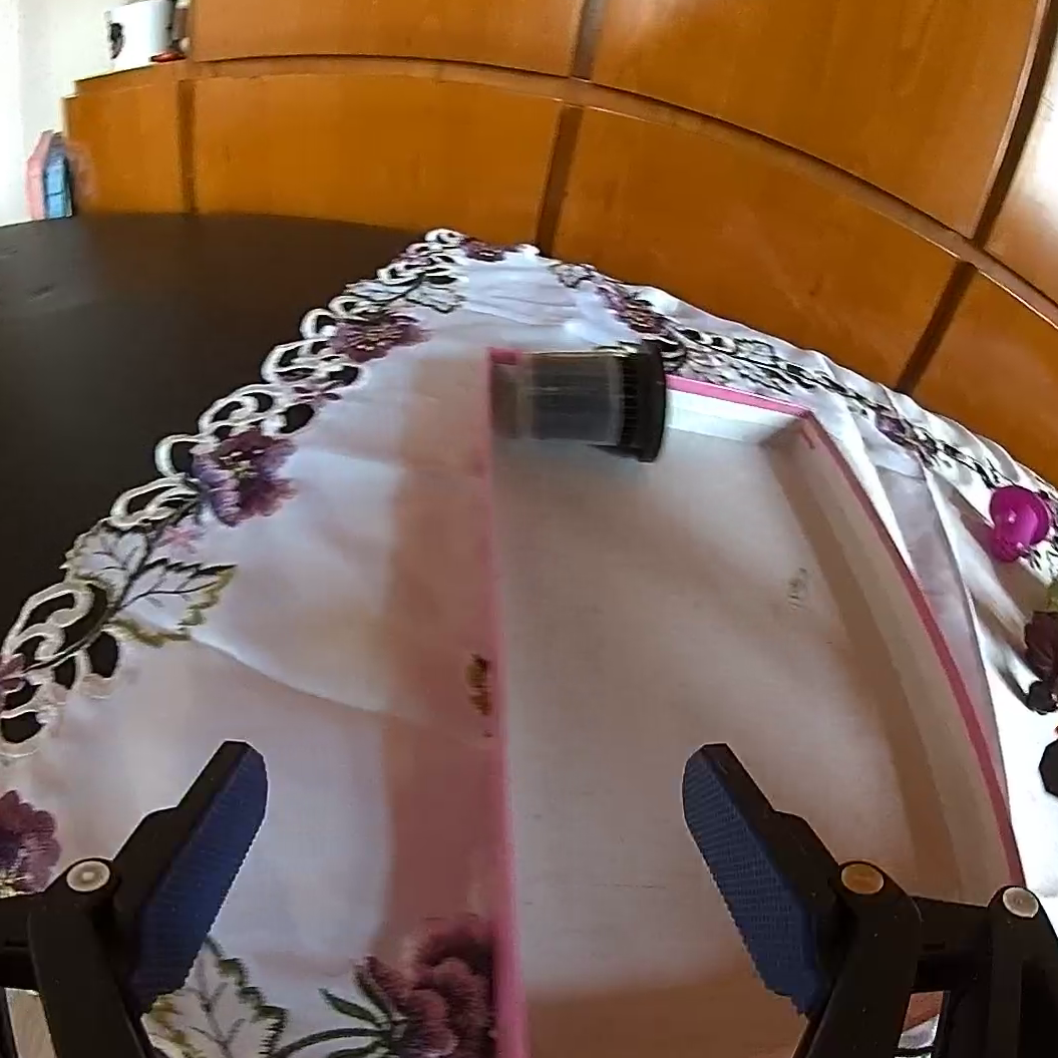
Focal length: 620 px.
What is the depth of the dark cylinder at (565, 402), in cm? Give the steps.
Physical size ≈ 7.7 cm
Edges: (491, 402), (667, 402)
Size in the image = 667 - 491 = 176 px
Distance = focal length · physical size / size in the image = 620 · 7.7 / 176 = 27.1 cm
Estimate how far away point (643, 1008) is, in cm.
13.6
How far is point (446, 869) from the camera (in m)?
0.159
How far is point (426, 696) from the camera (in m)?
0.195
